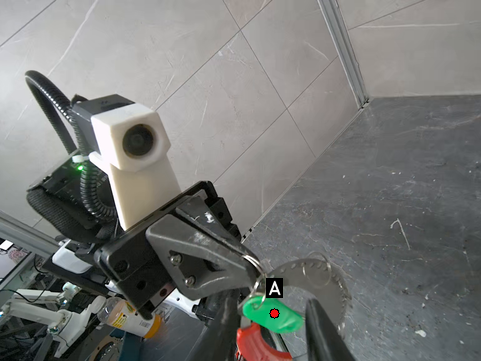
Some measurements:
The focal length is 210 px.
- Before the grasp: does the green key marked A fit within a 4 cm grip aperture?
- yes
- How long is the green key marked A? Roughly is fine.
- ~4 cm
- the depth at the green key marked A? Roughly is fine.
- ~12 cm
